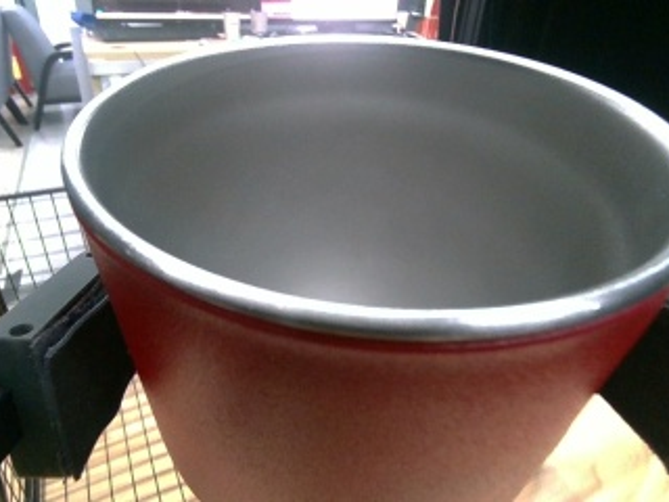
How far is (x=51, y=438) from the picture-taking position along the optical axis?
6.5 cm

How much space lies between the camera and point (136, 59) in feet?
4.404

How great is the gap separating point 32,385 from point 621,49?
131.9cm

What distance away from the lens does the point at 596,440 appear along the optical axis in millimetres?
343

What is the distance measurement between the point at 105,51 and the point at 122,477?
1.406 m

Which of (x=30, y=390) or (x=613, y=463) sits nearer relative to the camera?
(x=30, y=390)

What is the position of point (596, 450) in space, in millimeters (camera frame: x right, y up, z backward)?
(186, -142, -335)

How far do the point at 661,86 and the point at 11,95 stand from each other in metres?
3.503

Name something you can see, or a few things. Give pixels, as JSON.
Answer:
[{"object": "cup", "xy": [381, 304]}]

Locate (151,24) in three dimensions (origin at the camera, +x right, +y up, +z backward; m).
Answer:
(-0.646, 0.801, -1.549)

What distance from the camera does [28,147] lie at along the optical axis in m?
2.600

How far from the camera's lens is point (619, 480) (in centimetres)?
31.6

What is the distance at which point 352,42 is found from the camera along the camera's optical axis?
0.102 metres

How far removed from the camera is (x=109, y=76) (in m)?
1.330

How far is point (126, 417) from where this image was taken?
32.1cm
